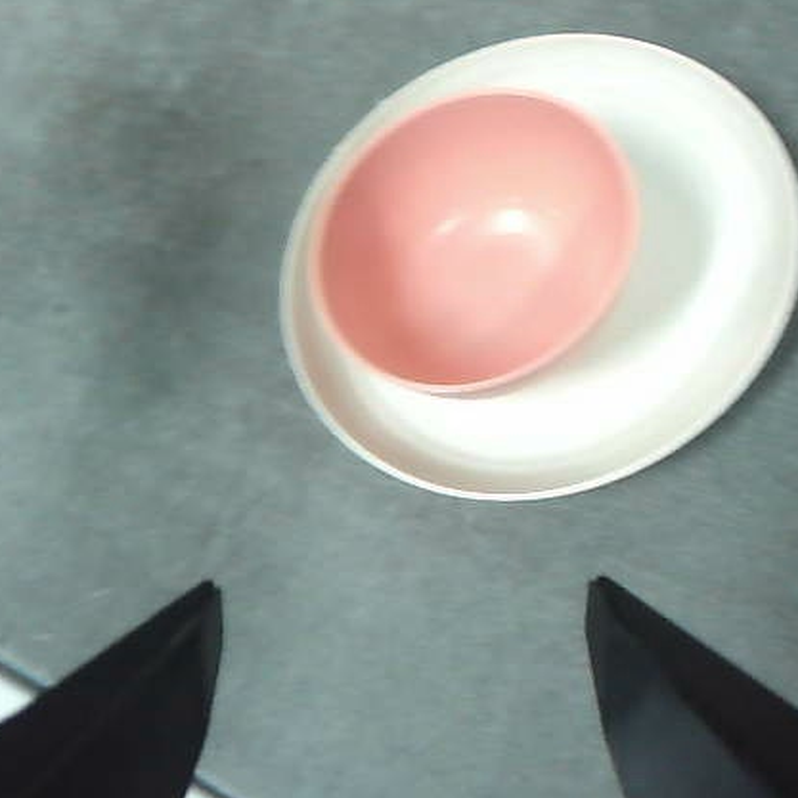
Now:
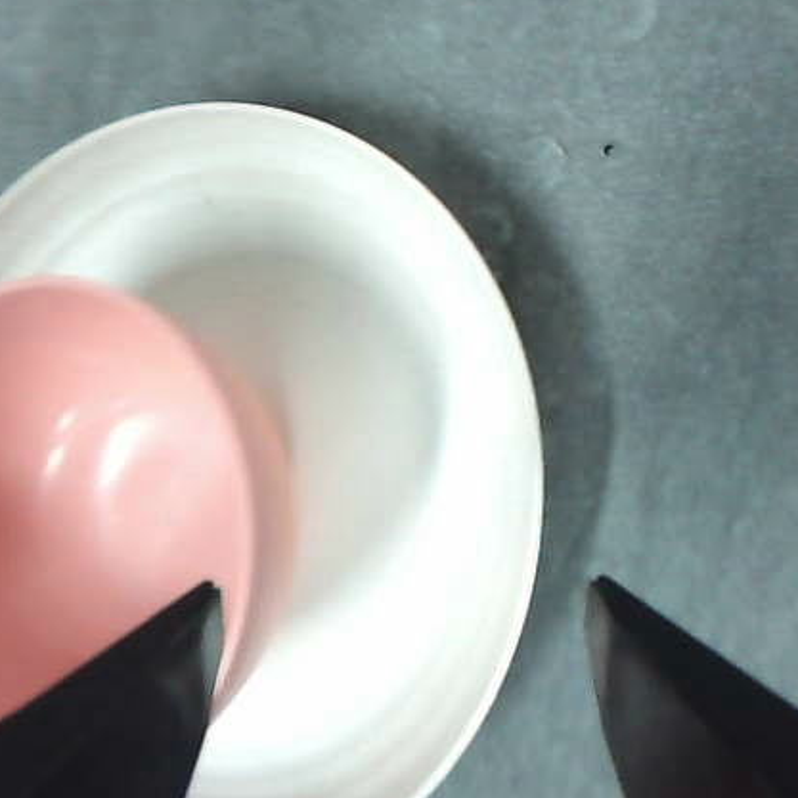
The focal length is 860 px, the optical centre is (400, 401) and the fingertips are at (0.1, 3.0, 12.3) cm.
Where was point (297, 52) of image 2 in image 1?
[644, 30]
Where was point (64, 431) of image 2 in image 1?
[452, 217]
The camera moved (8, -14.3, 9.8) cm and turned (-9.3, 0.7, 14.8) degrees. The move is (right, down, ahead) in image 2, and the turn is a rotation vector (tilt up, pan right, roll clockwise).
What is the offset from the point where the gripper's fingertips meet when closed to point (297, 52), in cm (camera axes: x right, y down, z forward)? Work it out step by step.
Match in image 1: (644, 30)
Lens distortion: small
Corrected for the turn = (644, 30) rotated by (9.3, -0.7, -14.8) degrees = (524, -203)
Shift in y = -203 - 52 = -255 px
Pixels from centre = -203 - 401 = -604 px
Depth = (focal length × move down - pixels from centre × move ahead) / shift = (860 × (-14.3) - (-604) × 9.8) / (-255) = (-12298 - (-5919.2)) / (-255) = -6378.8 / (-255) = 25.0 cm
Right of the camera = (x - centre x) × depth / focal length = (297 - 400) × 25.0 / 860 = -3.0 cm
Down from the camera = (y - centre y) × depth / focal length = (52 - 401) × 25.0 / 860 = -10.1 cm
Offset = (right, down, depth) - fingertips = (-3.0, -10.1, 25.0) - (0.1, 3.0, 12.3) = (-3.1, -13.1, 12.7) cm
Between the fingers? no
